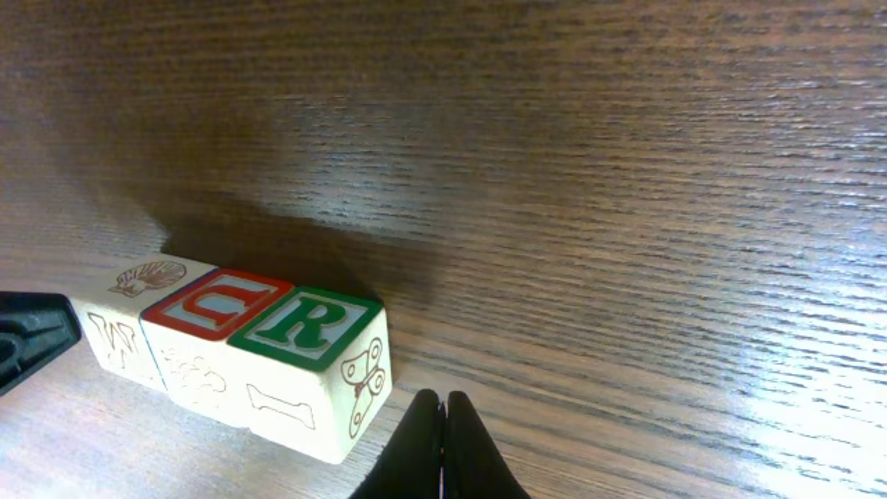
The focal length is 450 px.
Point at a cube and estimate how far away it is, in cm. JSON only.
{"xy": [112, 298], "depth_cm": 12.6}
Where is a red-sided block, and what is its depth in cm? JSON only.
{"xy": [214, 305], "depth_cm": 12.1}
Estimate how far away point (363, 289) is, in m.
0.124
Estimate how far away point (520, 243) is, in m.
0.099
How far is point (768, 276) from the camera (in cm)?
8.2
